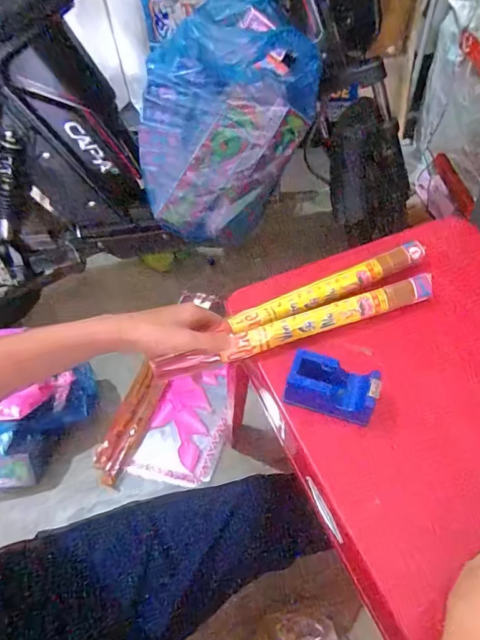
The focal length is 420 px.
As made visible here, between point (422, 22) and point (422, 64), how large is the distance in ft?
0.417

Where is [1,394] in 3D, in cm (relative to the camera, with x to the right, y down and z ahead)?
(-24.9, 8.2, 48.9)

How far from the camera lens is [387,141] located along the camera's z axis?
3.511 ft

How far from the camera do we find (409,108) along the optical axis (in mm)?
1618

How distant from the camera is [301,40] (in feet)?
2.553

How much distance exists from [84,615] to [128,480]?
0.440 m

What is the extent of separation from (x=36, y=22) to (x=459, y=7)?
4.066 ft

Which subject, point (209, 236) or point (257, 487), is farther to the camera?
point (209, 236)

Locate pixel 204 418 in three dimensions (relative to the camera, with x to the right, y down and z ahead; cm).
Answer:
(-7.7, 24.2, 104.1)

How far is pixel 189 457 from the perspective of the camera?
3.239 feet

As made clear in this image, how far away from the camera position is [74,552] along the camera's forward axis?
57.9 centimetres

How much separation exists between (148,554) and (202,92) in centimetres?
78.3

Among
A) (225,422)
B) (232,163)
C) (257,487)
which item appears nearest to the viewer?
(257,487)

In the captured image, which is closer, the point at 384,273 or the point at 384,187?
the point at 384,273

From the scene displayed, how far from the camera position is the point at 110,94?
0.877 m

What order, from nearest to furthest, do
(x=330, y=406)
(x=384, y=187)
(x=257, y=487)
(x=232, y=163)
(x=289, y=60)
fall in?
(x=330, y=406)
(x=257, y=487)
(x=289, y=60)
(x=232, y=163)
(x=384, y=187)

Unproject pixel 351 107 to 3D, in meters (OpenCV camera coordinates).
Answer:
(0.275, -0.509, 1.001)

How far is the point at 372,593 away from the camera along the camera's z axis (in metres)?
0.384

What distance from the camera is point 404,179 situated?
1.125m

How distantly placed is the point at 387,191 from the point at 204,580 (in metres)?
1.015

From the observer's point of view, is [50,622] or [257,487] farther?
[257,487]

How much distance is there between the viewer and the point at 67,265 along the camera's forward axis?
3.541 feet

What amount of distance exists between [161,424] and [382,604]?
740 mm
